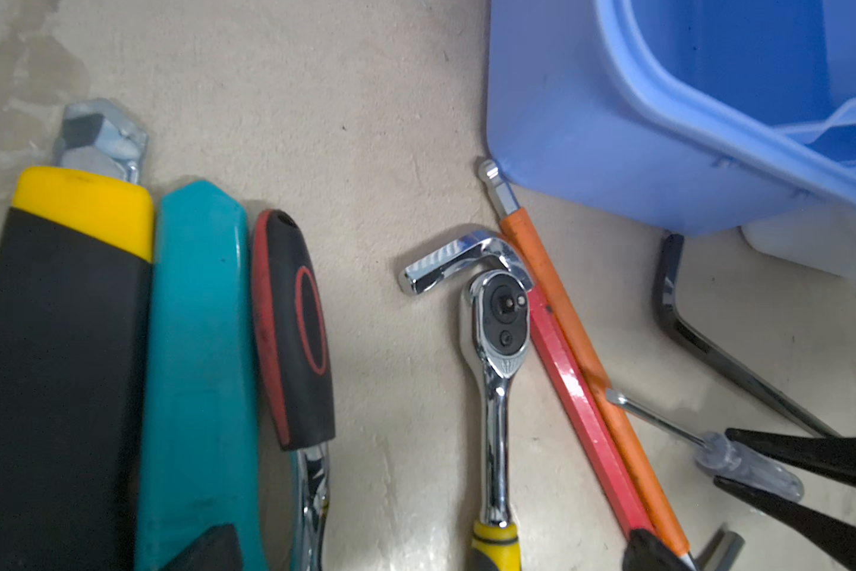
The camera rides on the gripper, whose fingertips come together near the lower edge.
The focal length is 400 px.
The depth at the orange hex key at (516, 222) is 15.9 cm.
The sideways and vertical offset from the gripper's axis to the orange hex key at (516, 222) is 3.7 cm to the right and 5.0 cm up.
